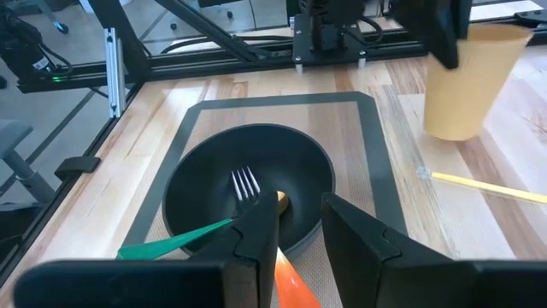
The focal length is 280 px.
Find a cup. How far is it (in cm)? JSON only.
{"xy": [462, 89], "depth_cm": 26.7}
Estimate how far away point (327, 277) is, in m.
0.25
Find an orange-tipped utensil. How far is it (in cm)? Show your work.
Location: (293, 290)
Endpoints: (277, 293), (299, 277)
Apparent span = √((299 − 277)² + (293 − 277)²) = 27 px
Physical span ≈ 1.5 cm
Distance = focal length × physical span / apparent span = 280 × 1.5 / 27 = 15.6 cm
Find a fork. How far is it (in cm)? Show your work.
Location: (245, 185)
Endpoints: (236, 191), (259, 186)
Apparent span = √((259 − 236)² + (191 − 186)²) = 24 px
Physical span ≈ 2.6 cm
Distance = focal length × physical span / apparent span = 280 × 2.6 / 24 = 30.3 cm
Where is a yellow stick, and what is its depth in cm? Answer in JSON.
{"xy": [528, 196], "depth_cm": 27.0}
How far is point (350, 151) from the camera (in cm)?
34.5
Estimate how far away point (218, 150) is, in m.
0.29
